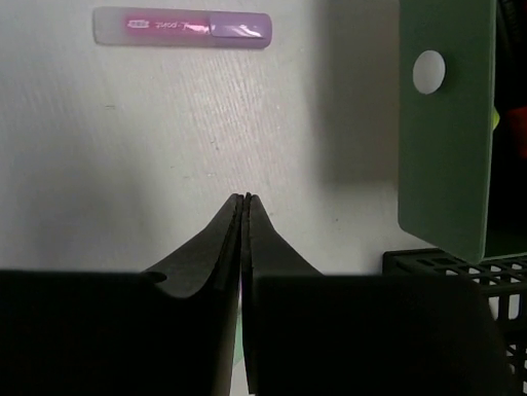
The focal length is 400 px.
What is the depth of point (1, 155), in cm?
25.9
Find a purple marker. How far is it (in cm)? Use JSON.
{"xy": [118, 26], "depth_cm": 26.3}
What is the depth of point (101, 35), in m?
0.265
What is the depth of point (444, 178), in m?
0.202
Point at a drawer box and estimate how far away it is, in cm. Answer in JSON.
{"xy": [469, 199], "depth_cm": 18.6}
